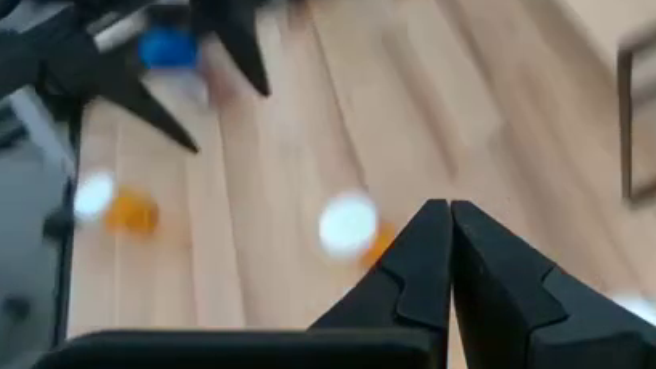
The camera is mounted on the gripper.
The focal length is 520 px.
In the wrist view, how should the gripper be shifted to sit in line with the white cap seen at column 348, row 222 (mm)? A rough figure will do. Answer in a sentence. The planar move that aligns the end effector with the white cap seen at column 348, row 222 is 51mm left and 140mm down.
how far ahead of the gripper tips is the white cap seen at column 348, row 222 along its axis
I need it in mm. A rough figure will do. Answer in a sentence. To be level with the white cap seen at column 348, row 222, the gripper must still advance 236mm.
